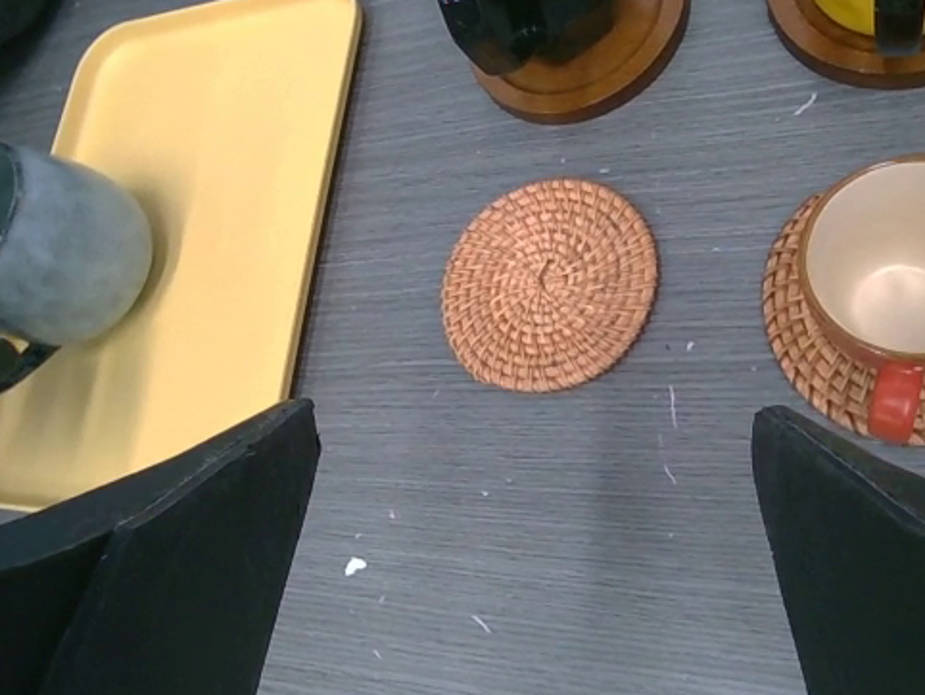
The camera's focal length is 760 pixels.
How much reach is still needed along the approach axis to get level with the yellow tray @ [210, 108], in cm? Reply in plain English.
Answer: Along the gripper's pointing direction, the yellow tray @ [210, 108] lies ahead of the fingertips by 30.3 centimetres.
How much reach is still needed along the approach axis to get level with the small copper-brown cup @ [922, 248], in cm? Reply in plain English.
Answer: Along the gripper's pointing direction, the small copper-brown cup @ [922, 248] lies ahead of the fingertips by 9.8 centimetres.
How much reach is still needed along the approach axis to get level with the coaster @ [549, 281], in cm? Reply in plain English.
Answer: Along the gripper's pointing direction, the coaster @ [549, 281] lies ahead of the fingertips by 14.1 centimetres.
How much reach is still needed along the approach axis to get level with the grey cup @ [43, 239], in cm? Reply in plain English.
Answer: Along the gripper's pointing direction, the grey cup @ [43, 239] lies ahead of the fingertips by 17.6 centimetres.
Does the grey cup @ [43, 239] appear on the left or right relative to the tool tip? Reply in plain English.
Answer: To center on the grey cup @ [43, 239], the arm must translate left.
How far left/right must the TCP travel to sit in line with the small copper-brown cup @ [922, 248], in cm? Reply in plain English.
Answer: Laterally, the small copper-brown cup @ [922, 248] lies away from the gripper tips by 12.8 centimetres right.
